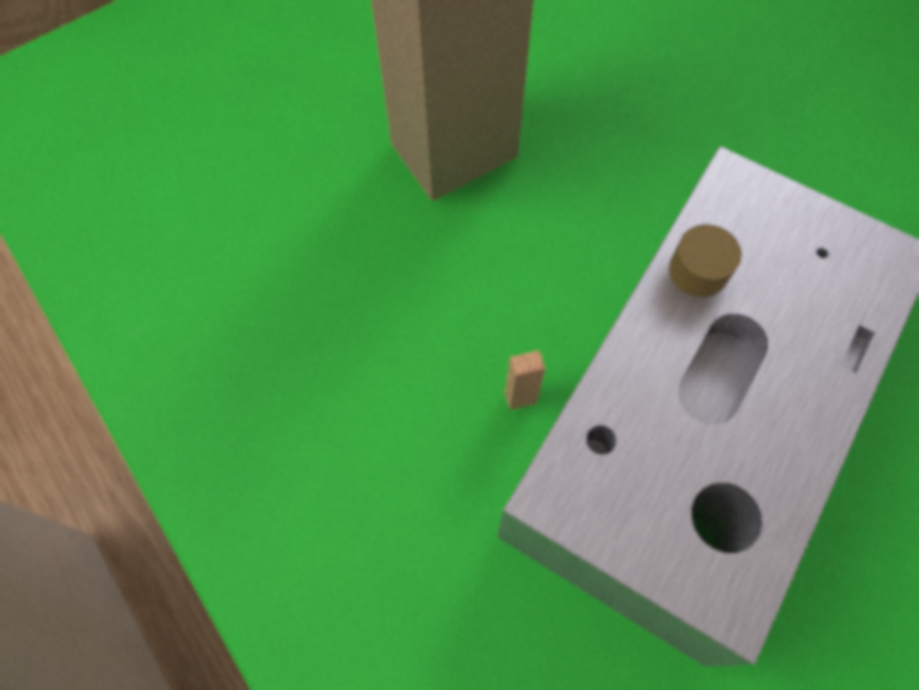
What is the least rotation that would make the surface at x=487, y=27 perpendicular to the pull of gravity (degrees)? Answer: About 90°.
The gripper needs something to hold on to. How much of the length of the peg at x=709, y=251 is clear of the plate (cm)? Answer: About 1.7 centimetres.
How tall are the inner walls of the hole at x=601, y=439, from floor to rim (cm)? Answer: About 2.3 centimetres.
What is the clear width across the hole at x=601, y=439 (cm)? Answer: About 1.3 centimetres.
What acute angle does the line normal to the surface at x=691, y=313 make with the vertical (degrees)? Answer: About 0°.
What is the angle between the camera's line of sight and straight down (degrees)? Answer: About 23°.
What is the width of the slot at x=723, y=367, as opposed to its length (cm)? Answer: About 2.7 centimetres.
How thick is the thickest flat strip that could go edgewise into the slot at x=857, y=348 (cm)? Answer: About 0.7 centimetres.
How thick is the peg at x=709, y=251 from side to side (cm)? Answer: About 2.8 centimetres.
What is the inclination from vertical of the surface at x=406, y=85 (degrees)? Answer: About 0°.
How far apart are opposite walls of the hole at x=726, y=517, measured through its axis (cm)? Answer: About 2.9 centimetres.
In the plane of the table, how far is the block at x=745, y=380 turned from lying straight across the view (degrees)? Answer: About 58°.
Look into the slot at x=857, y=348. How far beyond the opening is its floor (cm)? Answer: About 0.8 centimetres.
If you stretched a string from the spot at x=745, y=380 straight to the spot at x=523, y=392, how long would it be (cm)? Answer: About 10.3 centimetres.
